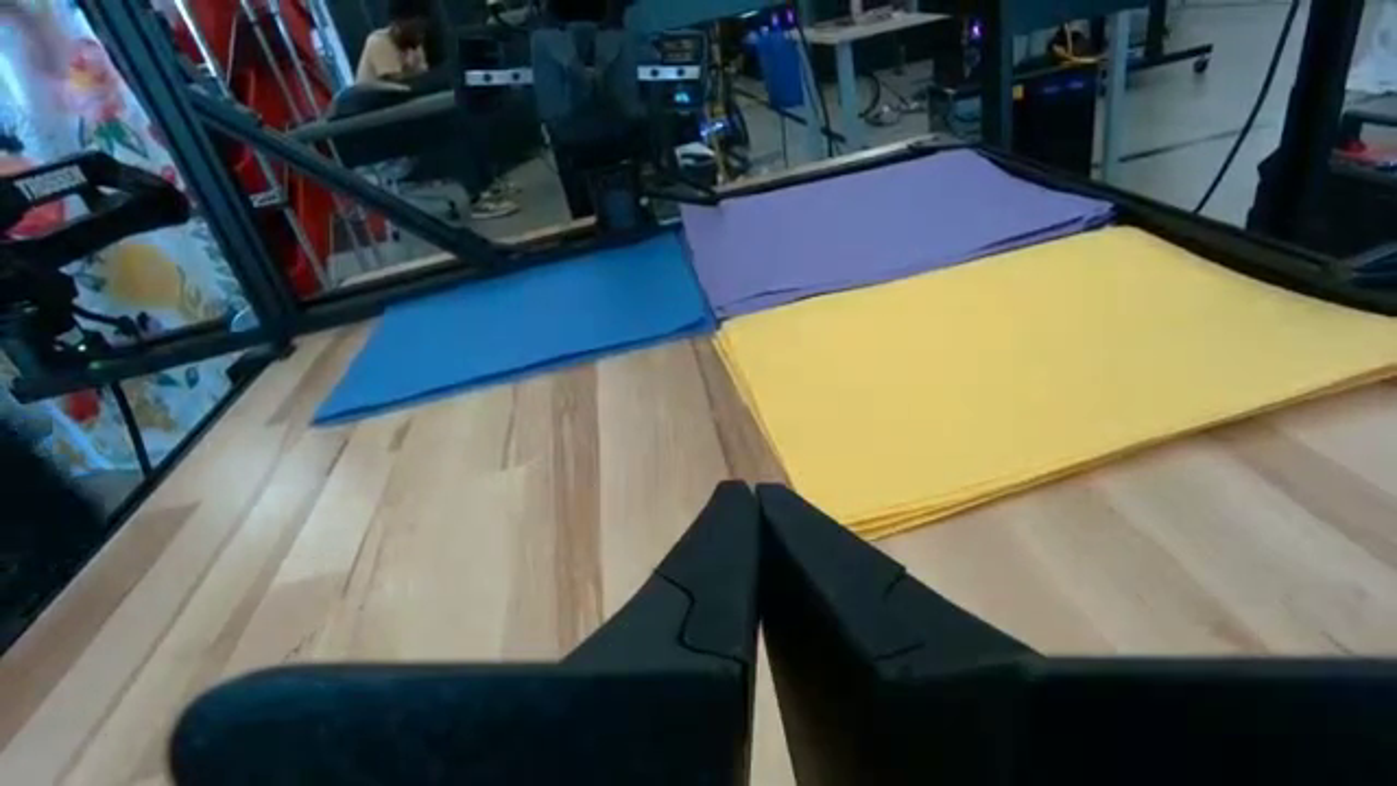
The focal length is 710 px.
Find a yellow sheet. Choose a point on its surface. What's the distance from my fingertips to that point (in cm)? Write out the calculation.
Where the fingertips would meet: pixel (765, 519), depth ≈ 10.9 cm
Yellow sheet: pixel (944, 385), depth ≈ 38.8 cm
Forward = object depth - fingertip depth = 38.8 - 10.9 = 27.9 cm
Right of the fingertips ≈ 12.6 cm
Down from the fingertips ≈ -2.6 cm
Distance = sqrt(forward^2 + right^2 + down^2) = sqrt(27.9^2 + 12.6^2 + (-2.6)^2) = 30.7 cm
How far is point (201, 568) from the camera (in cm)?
39.0
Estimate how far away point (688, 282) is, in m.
0.61
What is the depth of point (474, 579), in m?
0.33
